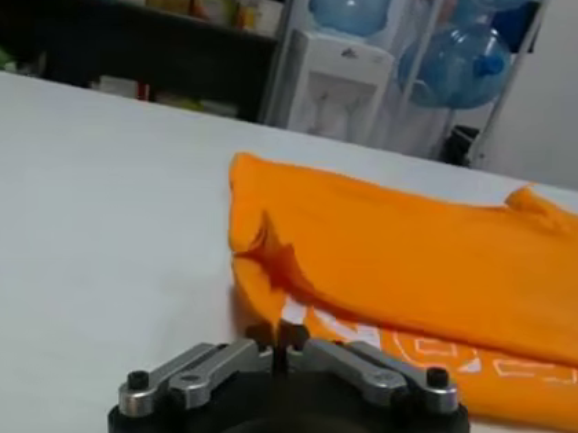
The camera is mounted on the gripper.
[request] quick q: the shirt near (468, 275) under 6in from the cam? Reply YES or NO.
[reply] NO.
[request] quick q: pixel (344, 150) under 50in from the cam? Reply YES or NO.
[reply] YES.
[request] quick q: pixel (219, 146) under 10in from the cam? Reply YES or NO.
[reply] NO.
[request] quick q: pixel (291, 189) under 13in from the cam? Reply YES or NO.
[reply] NO.
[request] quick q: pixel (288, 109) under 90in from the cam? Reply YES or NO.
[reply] YES.
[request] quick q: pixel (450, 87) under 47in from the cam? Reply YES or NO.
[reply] NO.
